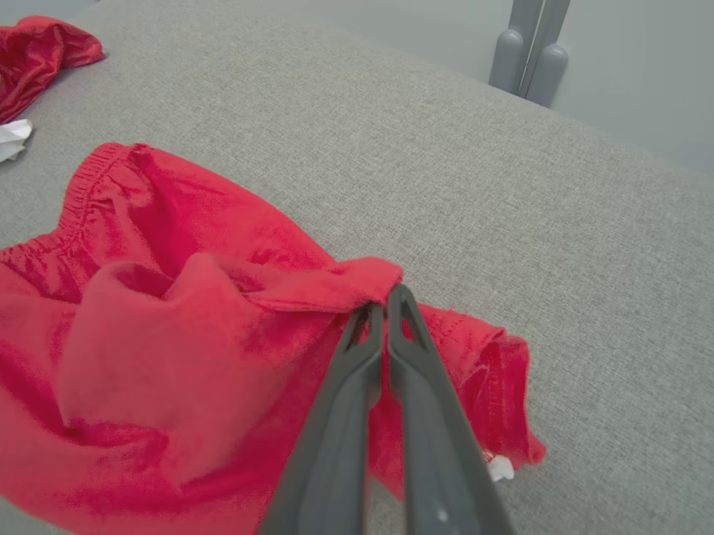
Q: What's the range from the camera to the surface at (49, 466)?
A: ~15.8 cm
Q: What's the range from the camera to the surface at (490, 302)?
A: ~20.3 cm
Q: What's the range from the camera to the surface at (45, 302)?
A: ~19.3 cm
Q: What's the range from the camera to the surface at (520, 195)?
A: ~23.6 cm
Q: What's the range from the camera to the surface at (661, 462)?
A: ~16.1 cm
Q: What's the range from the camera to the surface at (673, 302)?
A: ~19.3 cm
